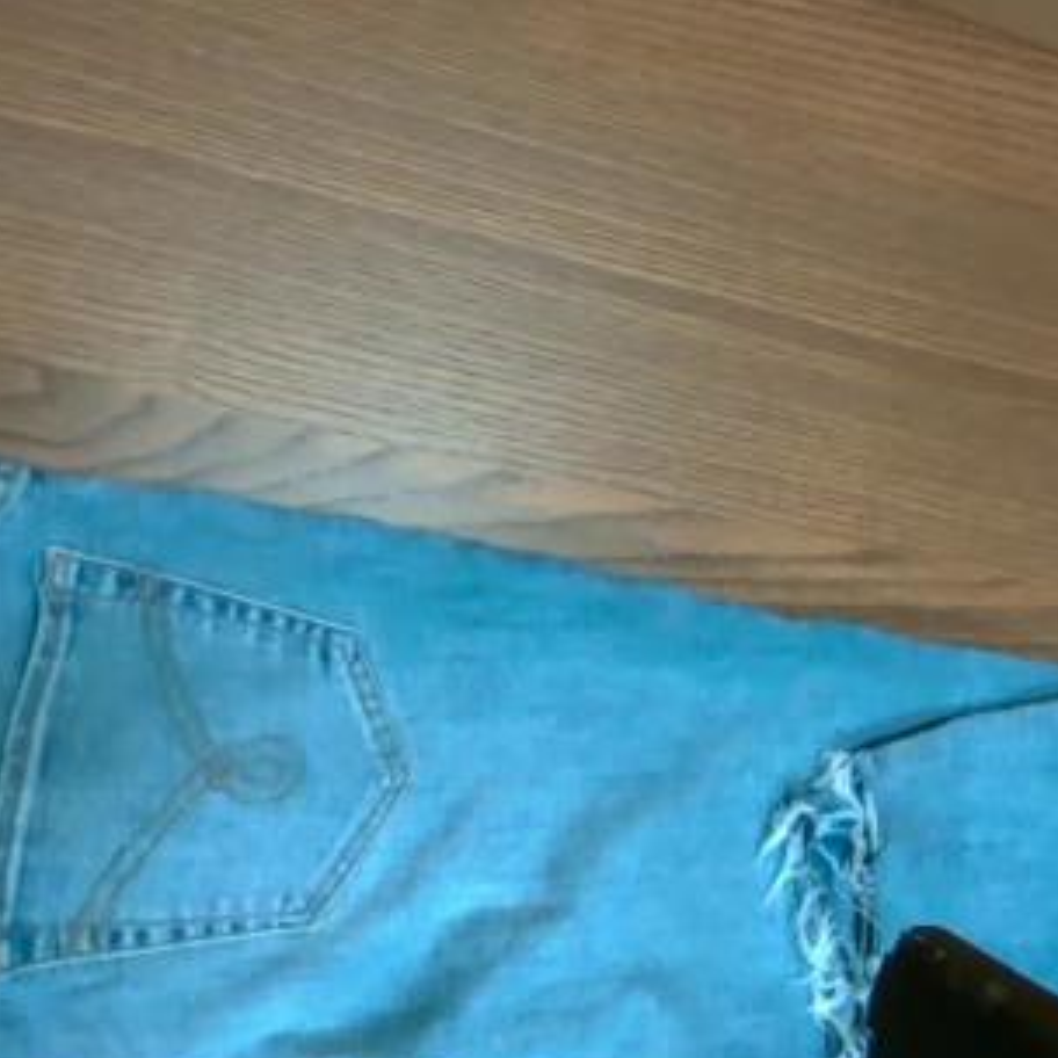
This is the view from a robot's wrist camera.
If someone looks at this photo as it is, which side, left or right, should they search for the back pocket? Answer: Left.
Which of the image's two halves, left or right, should you print if you want the back pocket in the print? Answer: Left.
